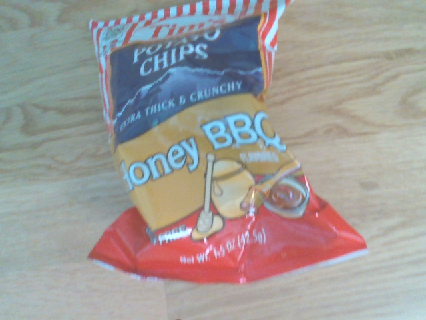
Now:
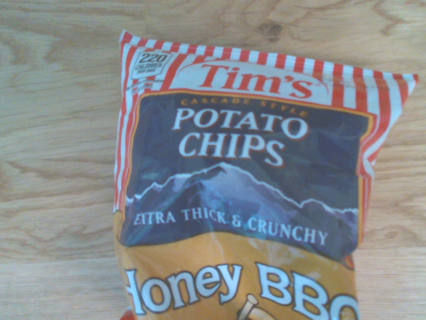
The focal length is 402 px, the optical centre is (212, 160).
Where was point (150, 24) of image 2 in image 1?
out of view
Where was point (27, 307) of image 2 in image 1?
[55, 217]
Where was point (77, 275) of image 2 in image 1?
[95, 187]
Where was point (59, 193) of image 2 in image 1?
[75, 125]
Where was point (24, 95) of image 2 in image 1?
[41, 50]
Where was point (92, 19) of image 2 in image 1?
out of view
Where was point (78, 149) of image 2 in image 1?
[88, 89]
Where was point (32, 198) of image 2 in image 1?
[53, 130]
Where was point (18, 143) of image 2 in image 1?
[38, 88]
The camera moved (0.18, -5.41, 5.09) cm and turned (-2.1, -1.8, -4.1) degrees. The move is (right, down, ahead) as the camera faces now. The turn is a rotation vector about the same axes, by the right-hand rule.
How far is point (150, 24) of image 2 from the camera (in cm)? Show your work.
In image 1: out of view, so can't triangulate
Depth ≈ 21.5 cm
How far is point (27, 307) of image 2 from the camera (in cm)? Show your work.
In image 1: (55, 217)
Lens distortion: small
Corrected for the turn = (55, 217) rotated by (2.1, 1.8, 4.1) degrees = (67, 191)
Parallax in y = 191 - 307 = -116 px
Pixels from centre = 191 - 160 = 31 px
Depth = (focal length * move down - pixels from centre * move ahead) / parallax = (402 * (-5.41) - 31 * 5.09) / (-116) = (-2174.82 - 157.79) / (-116) = -2332.61 / (-116) = 20.1 cm
